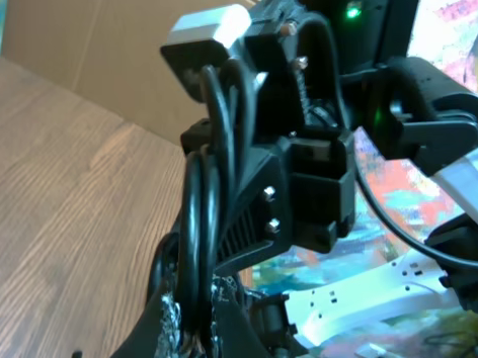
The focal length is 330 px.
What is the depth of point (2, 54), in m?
0.879
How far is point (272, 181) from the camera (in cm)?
16.3
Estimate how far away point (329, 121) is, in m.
0.206
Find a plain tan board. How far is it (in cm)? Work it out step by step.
Pixel: (50, 19)
Endpoints: (6, 15), (87, 42)
Apparent span = √((87 - 6)² + (42 - 15)²) = 85 px
Real span ≈ 21.2 cm
Depth = focal length · real span / apparent span = 330 · 21.2 / 85 = 82.3 cm
